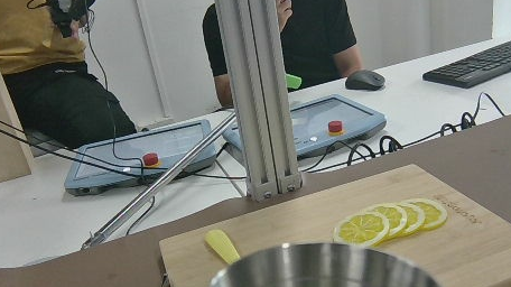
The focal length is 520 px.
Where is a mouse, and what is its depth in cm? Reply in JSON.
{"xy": [363, 79], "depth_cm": 133.1}
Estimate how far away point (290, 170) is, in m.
0.652
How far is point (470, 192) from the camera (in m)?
0.610
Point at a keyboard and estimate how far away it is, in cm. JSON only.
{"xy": [489, 64], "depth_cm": 131.3}
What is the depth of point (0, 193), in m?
1.072
